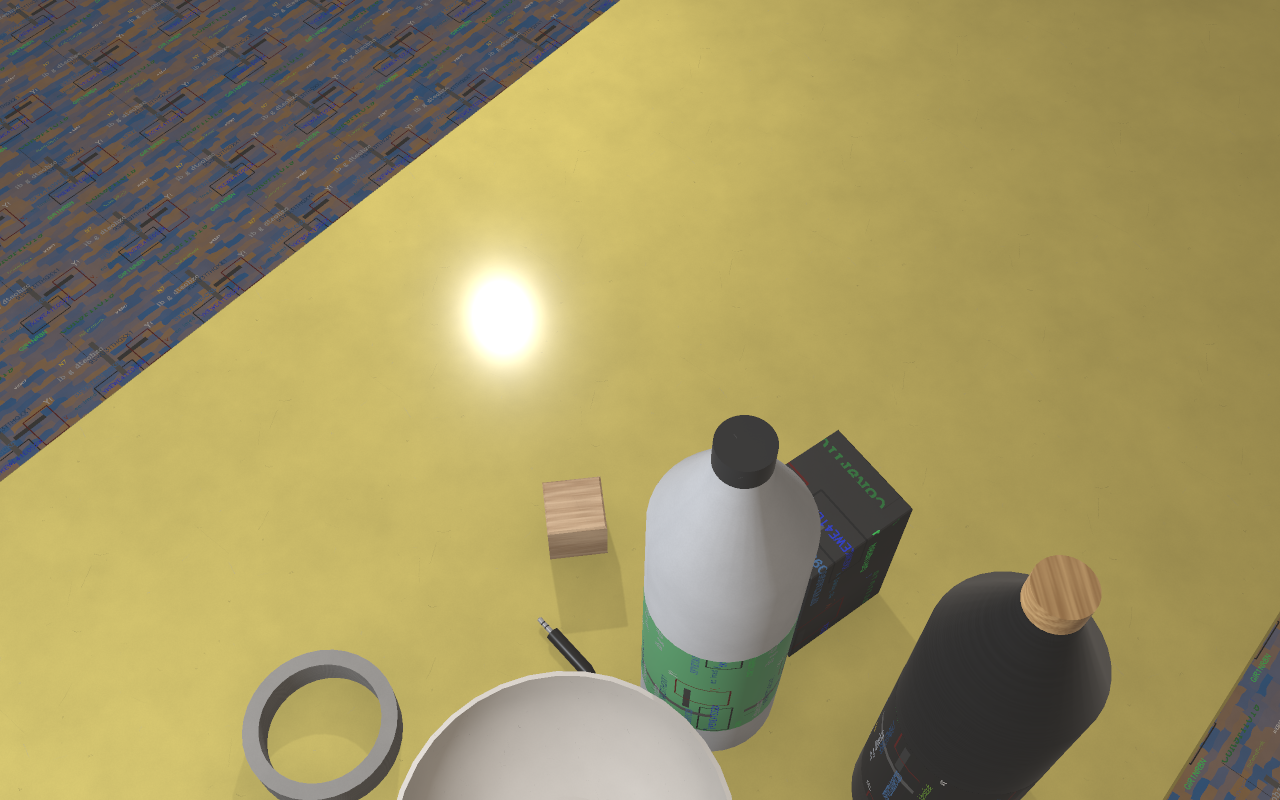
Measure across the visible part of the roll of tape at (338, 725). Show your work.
True size: about 9.9 cm
Opposite edges: (243, 725), (402, 725)
Apparent size = 402 - 243 = 159 px
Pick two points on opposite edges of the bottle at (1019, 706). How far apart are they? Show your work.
True size: about 8.3 cm
Opposite edges: (912, 652), (1078, 737)
Apparent size = sqrt((1078 - 912)^2 + (737 - 652)^2) = 186 px
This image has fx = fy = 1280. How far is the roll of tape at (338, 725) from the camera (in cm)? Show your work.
Distance from the camera = focal length * true size / apparent size = 1280 * 9.9 / 159 = 79.7 cm
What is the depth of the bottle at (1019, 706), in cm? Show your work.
Distance from the camera = focal length * true size / apparent size = 1280 * 8.3 / 186 = 57.1 cm
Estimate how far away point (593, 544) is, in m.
0.877
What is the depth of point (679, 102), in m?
1.128
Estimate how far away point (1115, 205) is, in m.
1.070
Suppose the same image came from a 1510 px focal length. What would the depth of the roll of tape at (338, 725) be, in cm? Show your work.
Distance from the camera = focal length * true size / apparent size = 1510 * 9.9 / 159 = 94.0 cm
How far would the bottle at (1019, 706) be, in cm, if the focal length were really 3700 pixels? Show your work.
Distance from the camera = focal length * true size / apparent size = 3700 * 8.3 / 186 = 165.1 cm
